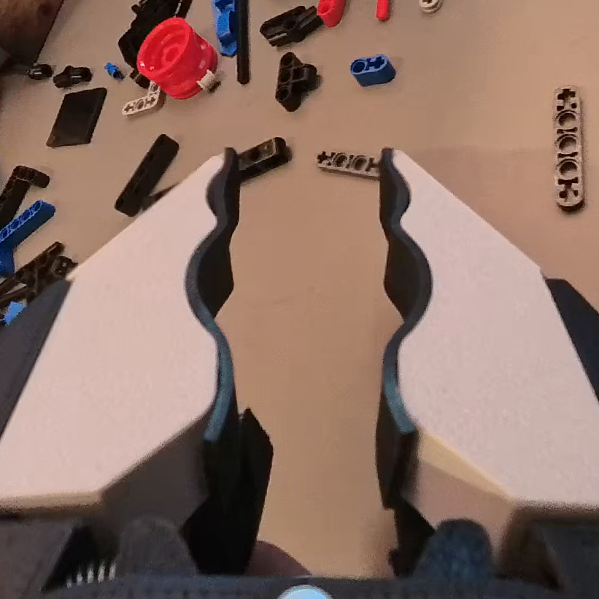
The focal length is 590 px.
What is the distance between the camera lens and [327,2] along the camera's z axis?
8.77 inches

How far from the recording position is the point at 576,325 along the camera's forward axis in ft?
0.279

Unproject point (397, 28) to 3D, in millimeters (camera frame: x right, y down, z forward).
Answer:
(38, -104, 210)

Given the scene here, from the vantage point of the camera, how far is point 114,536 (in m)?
0.068

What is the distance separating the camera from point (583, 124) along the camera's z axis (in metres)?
0.166

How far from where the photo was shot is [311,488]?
0.601ft

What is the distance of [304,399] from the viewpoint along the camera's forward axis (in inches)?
7.55

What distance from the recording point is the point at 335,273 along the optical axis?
0.198m

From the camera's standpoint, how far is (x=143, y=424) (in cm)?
7.3

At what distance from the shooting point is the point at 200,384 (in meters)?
0.078
